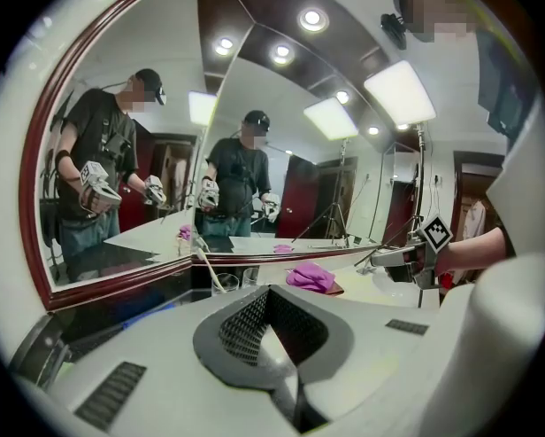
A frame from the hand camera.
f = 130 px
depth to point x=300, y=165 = 2.00 m
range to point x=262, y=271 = 0.48 m
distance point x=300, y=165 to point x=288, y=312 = 2.17 m
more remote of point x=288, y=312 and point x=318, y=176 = Point x=318, y=176
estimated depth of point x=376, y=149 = 1.23 m
